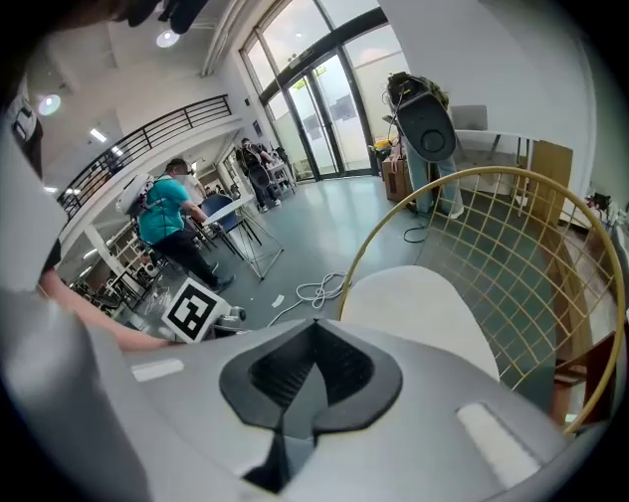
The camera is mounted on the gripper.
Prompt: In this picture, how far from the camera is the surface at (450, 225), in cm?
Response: 101.5 centimeters

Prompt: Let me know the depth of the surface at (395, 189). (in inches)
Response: 59.6 inches

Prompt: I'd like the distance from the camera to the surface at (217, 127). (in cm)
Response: 320.3 centimeters

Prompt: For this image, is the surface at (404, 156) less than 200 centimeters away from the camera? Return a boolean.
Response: true

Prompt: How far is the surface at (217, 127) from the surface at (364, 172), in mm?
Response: 4360 millimeters

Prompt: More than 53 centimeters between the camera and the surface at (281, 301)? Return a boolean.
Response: true

